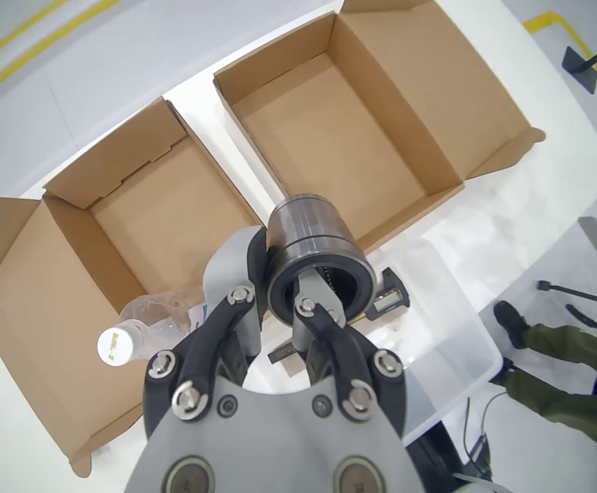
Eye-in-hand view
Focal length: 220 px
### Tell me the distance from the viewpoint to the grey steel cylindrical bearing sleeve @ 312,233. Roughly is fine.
5 in

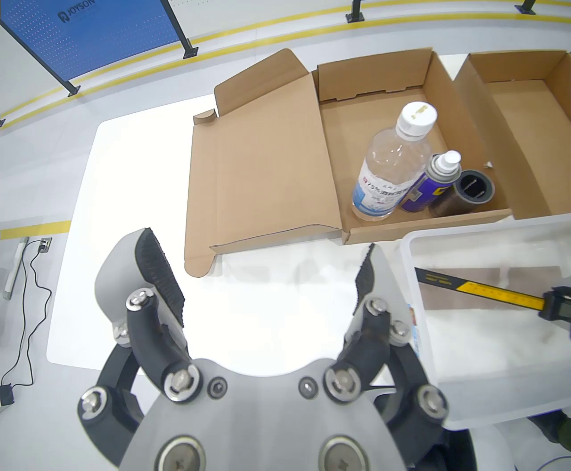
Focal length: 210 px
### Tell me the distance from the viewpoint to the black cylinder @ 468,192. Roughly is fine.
11 in

